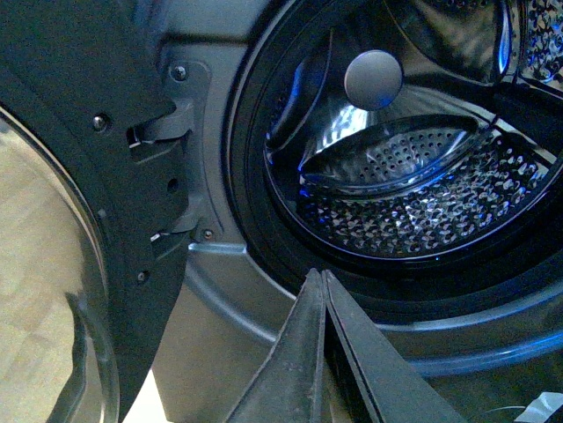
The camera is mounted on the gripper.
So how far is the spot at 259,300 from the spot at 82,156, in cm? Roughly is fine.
24 cm
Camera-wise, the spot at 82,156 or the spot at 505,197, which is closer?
The spot at 82,156
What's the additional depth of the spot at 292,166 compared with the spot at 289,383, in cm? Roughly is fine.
72 cm
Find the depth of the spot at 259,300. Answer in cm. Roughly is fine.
38 cm
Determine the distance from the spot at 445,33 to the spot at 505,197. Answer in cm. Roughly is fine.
31 cm
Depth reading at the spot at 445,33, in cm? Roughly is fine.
62 cm
